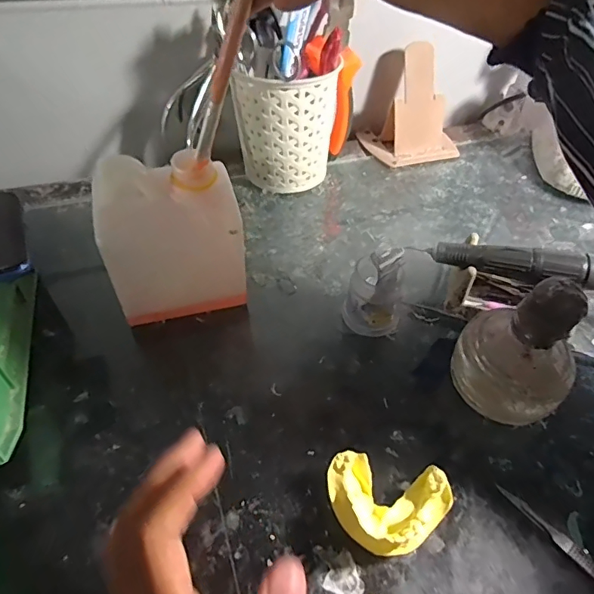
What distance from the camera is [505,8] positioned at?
183 millimetres

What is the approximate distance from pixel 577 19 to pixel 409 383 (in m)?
0.233

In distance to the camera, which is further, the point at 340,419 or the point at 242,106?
the point at 242,106

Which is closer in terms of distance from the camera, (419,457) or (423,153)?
(419,457)

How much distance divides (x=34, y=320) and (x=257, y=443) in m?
0.191

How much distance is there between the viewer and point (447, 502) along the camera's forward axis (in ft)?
0.862

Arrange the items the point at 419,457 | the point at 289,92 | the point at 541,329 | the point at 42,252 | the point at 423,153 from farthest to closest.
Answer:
1. the point at 423,153
2. the point at 42,252
3. the point at 289,92
4. the point at 419,457
5. the point at 541,329

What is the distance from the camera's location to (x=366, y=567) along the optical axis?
25.7 centimetres

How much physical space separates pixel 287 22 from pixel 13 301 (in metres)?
0.301

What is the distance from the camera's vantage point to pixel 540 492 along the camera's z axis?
0.923 feet

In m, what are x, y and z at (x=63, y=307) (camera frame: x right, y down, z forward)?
(-0.205, 0.009, 0.441)

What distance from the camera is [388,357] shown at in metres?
0.345

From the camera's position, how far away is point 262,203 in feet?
1.519

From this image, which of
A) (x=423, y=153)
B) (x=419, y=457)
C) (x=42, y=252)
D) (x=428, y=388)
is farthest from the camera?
(x=423, y=153)

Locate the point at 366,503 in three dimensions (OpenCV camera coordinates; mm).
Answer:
(41, 119, 270)

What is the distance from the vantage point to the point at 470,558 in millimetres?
259

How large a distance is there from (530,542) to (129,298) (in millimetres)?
291

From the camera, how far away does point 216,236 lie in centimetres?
31.1

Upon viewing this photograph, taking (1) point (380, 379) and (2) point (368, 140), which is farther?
(2) point (368, 140)

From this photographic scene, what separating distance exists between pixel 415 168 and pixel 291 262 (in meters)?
0.195

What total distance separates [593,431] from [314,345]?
20.2 centimetres

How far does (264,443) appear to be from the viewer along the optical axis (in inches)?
12.02

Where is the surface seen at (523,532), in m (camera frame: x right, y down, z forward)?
(0.133, 0.138, 0.265)
